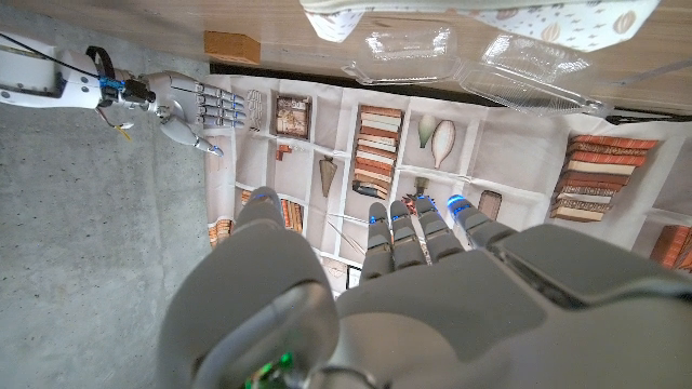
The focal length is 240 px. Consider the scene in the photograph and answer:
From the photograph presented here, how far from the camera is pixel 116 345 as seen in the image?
3.242 ft

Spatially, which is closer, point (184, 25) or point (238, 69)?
point (184, 25)

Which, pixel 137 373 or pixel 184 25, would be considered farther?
pixel 137 373

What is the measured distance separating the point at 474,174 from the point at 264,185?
73.3 cm

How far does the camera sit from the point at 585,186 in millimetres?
591

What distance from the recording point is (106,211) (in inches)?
33.46

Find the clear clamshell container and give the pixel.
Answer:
(434,49)

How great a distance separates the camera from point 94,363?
0.929 meters

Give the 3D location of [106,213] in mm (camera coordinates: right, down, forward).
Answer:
(-855, 23, 852)

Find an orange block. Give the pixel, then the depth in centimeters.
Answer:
(234, 45), 48.0 centimeters

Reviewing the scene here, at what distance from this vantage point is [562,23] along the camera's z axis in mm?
125

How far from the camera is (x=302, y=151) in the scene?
0.864 meters

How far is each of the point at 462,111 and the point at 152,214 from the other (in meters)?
1.209

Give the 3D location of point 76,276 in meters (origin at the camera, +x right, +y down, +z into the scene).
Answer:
(-0.920, 0.218, 0.814)

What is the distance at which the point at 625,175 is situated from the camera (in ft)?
1.848

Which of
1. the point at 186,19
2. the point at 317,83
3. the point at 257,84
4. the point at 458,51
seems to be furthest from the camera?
the point at 257,84

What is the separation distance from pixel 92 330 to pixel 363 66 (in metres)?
1.274

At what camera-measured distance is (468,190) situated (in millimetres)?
695

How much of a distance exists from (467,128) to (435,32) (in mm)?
414
